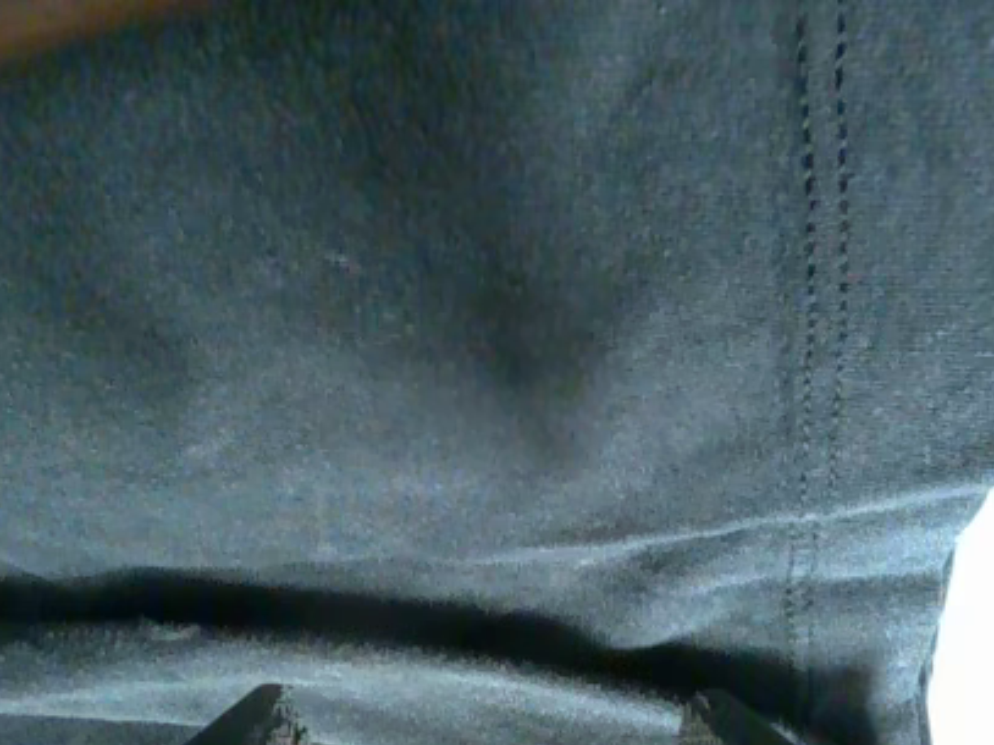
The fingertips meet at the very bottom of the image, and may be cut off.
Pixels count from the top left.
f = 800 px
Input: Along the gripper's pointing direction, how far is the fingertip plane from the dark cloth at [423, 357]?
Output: The gripper's remaining advance to be level with the dark cloth at [423, 357] is 3cm.
